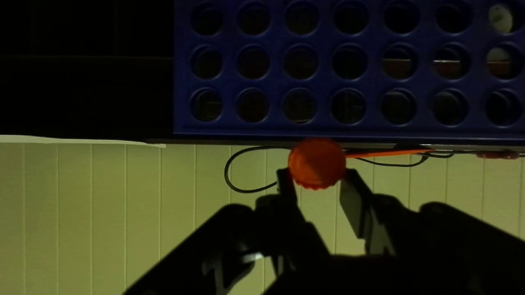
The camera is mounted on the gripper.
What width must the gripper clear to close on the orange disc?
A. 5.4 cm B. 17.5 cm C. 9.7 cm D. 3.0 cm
D. 3.0 cm
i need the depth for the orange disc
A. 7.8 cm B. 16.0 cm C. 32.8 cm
B. 16.0 cm
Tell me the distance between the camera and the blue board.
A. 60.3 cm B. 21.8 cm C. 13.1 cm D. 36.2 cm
B. 21.8 cm
